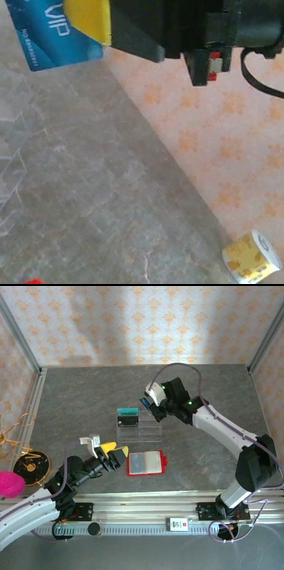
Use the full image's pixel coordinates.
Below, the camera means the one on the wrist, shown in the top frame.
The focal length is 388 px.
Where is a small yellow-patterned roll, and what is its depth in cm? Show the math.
Location: (252, 258)
Endpoints: (239, 239), (263, 279)
Size in the image = √((263 - 239)² + (279 - 239)²) = 47 px
Actual size ≈ 7.2 cm
Distance = focal length × actual size / size in the image = 388 × 7.2 / 47 = 59.4 cm
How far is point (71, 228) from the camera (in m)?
0.411
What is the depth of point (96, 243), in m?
0.426
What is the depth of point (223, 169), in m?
0.802
